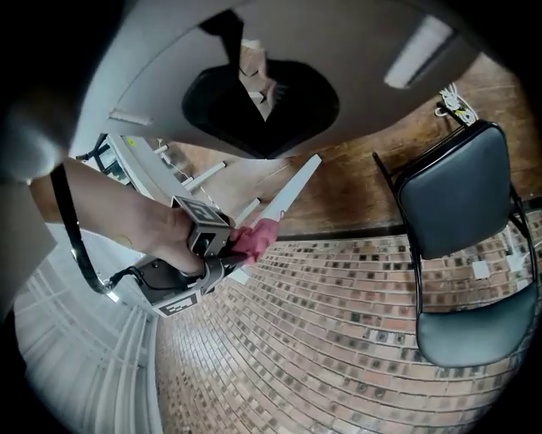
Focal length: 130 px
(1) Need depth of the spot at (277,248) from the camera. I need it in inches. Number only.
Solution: 55.4
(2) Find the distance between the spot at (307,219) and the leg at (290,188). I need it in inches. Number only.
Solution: 27.4
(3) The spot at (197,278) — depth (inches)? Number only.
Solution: 6.1
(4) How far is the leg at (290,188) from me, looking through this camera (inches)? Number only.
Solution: 19.2
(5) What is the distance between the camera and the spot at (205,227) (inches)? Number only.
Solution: 5.3
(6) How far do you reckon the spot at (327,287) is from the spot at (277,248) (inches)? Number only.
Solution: 29.7
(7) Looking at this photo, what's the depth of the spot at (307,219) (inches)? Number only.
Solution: 44.1
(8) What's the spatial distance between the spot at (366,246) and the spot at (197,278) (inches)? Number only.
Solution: 38.2
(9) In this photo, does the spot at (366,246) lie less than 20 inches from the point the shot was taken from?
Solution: No.
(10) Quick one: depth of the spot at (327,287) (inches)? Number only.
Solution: 28.1
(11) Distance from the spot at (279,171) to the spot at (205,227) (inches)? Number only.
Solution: 35.8
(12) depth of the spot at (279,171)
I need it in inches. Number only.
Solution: 37.4
